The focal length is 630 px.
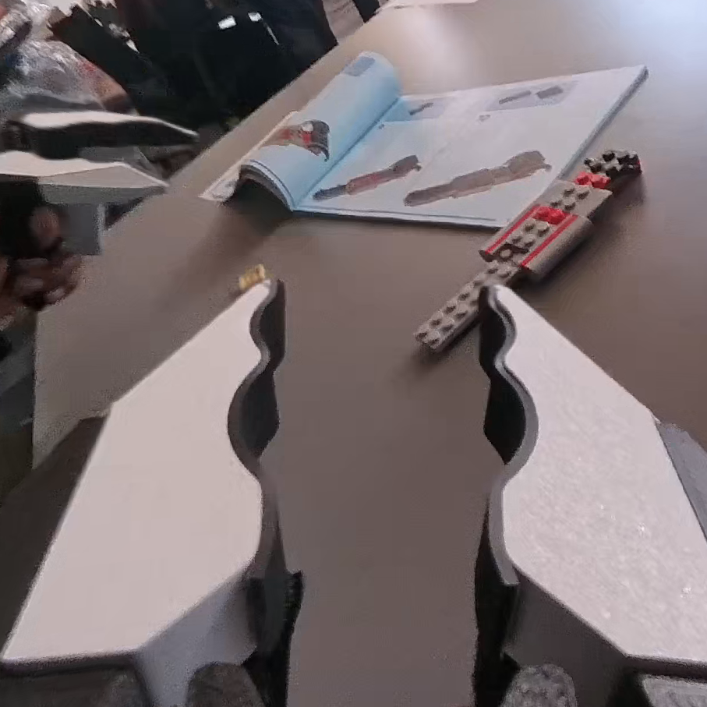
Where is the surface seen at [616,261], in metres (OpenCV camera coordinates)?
(0.102, -0.037, 0.235)

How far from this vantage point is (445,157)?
0.36 metres

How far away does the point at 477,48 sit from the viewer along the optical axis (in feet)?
1.50

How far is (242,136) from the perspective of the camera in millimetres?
640

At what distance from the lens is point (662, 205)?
242 mm

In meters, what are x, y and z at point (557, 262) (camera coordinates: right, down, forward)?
(0.083, -0.038, 0.246)

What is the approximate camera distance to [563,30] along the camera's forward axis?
1.314 feet

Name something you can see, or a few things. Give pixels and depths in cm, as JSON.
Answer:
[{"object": "grey-and-red studded lego strip", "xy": [529, 245], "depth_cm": 25.3}]

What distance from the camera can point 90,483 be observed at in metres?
0.08

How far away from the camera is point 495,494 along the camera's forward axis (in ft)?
0.27

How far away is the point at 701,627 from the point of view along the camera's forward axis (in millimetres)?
65
